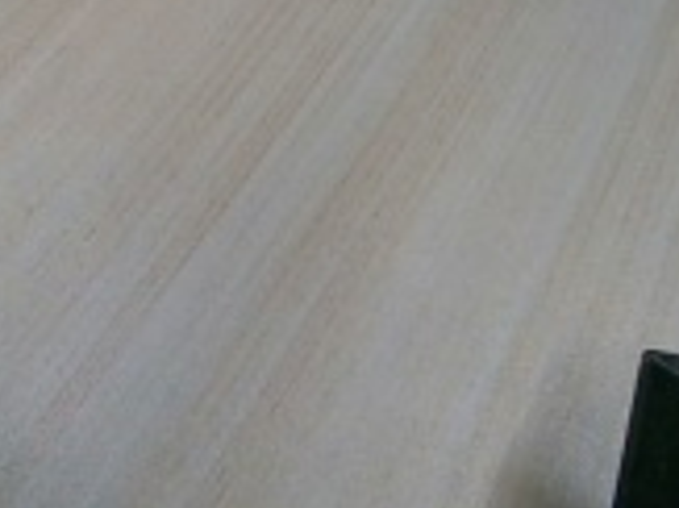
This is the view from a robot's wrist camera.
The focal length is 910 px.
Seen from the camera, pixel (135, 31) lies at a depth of 14.2 cm.
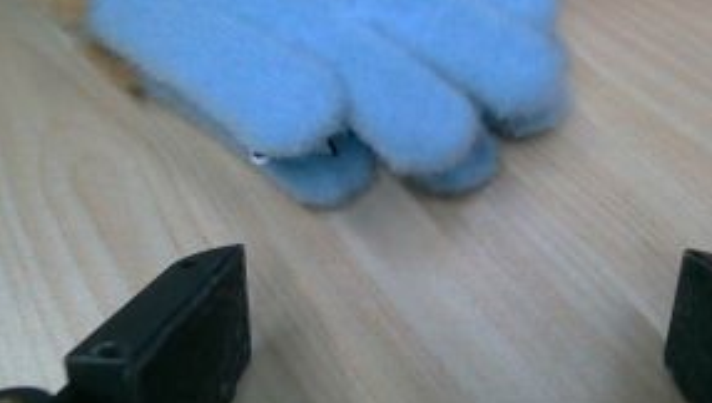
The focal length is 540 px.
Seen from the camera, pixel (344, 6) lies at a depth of 11.7 cm.
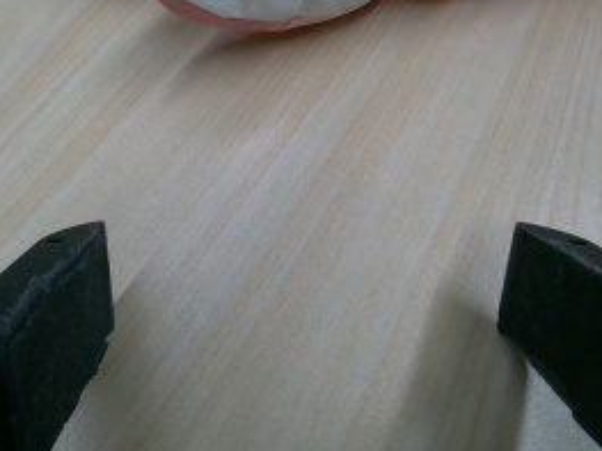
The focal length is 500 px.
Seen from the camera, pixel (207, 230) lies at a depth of 11.4 cm.
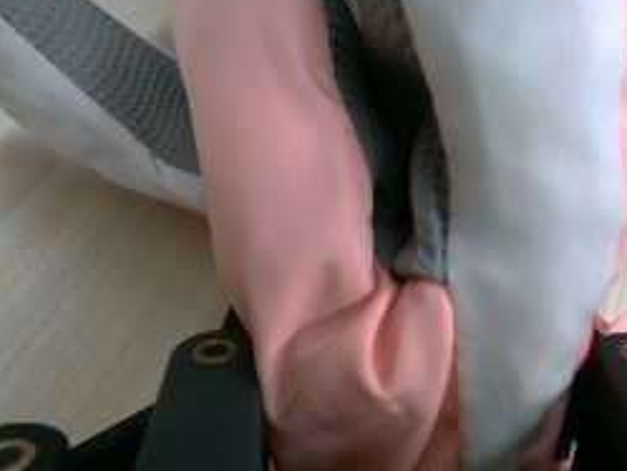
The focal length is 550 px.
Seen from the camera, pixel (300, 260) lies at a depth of 6.7 cm.
